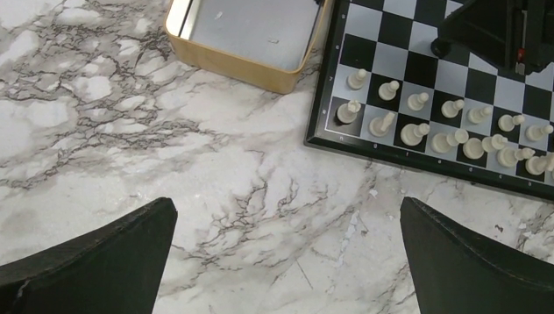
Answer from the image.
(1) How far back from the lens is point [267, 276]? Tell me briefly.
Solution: Approximately 13.0 inches.
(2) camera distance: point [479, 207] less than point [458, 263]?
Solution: no
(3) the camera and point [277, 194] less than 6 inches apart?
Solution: no
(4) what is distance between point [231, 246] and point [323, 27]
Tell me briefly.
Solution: It's about 8.7 inches.
